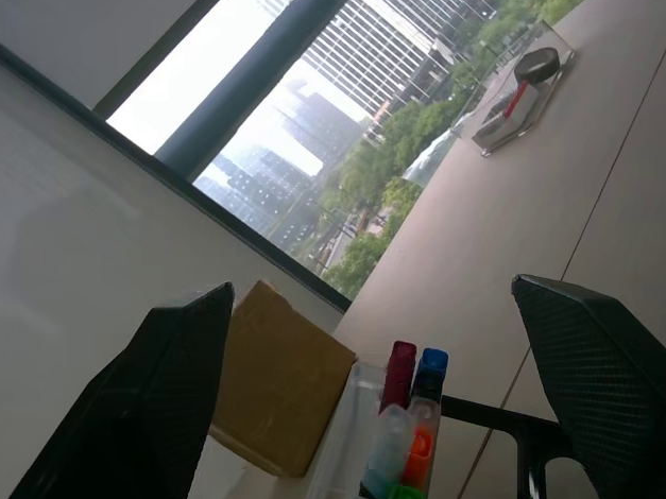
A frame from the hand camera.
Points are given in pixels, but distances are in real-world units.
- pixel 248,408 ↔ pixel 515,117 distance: 427 millimetres.
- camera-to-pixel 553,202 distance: 297 millimetres.
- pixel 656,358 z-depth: 64 millimetres.
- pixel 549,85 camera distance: 475 millimetres.
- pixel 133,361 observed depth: 65 millimetres.
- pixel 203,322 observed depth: 82 millimetres.
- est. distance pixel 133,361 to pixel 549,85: 537 millimetres.
